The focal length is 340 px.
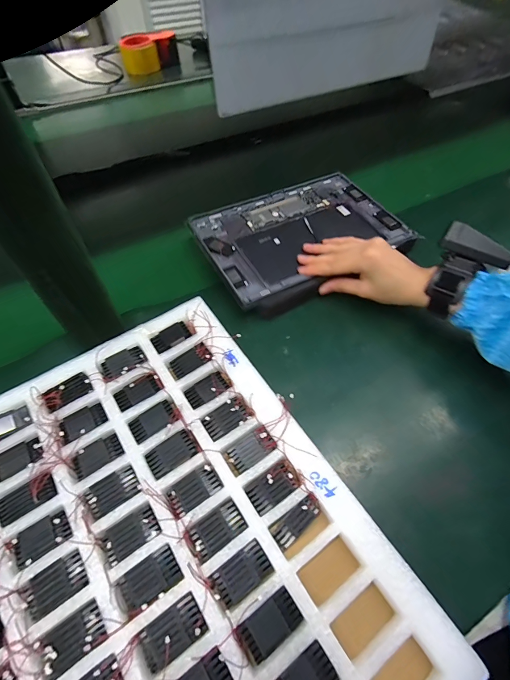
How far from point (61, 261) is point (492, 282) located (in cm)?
37.5

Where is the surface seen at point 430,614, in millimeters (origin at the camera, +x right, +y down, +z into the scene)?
(118, 184, 228)

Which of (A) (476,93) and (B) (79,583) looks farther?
(A) (476,93)

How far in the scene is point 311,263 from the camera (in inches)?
15.54

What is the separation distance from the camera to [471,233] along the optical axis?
344mm

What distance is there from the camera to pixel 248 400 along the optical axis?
0.309 m

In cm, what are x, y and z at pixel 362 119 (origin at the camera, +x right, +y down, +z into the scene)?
(24.0, -49.2, 75.8)

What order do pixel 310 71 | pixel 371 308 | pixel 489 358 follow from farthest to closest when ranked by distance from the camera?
pixel 310 71 > pixel 371 308 > pixel 489 358

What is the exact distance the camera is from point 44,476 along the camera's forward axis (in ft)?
0.901

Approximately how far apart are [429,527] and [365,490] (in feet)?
0.188

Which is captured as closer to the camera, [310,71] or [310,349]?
[310,349]

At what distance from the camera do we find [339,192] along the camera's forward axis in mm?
495

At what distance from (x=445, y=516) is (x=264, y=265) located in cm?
30.7

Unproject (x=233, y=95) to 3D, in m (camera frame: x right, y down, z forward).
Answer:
(-0.034, -0.387, 0.537)

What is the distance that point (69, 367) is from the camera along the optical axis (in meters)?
0.324

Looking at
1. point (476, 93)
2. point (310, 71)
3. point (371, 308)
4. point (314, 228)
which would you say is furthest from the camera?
point (476, 93)

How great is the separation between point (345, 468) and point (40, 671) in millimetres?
250

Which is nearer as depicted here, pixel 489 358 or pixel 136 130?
pixel 489 358

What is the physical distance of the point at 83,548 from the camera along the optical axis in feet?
0.813

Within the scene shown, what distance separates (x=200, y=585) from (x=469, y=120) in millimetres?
1005

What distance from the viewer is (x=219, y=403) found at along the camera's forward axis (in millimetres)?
307

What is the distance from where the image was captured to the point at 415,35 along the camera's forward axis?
0.576m

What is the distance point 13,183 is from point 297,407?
0.279 metres
